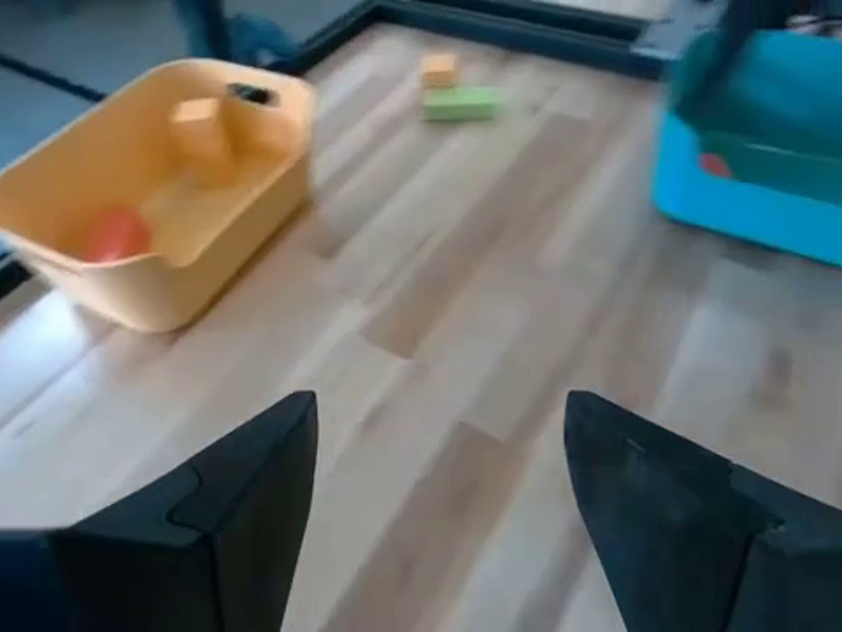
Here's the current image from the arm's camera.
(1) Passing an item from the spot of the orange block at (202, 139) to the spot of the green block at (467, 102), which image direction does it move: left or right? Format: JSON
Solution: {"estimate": "right"}
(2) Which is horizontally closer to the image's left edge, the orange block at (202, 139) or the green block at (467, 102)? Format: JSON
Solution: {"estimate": "the orange block"}
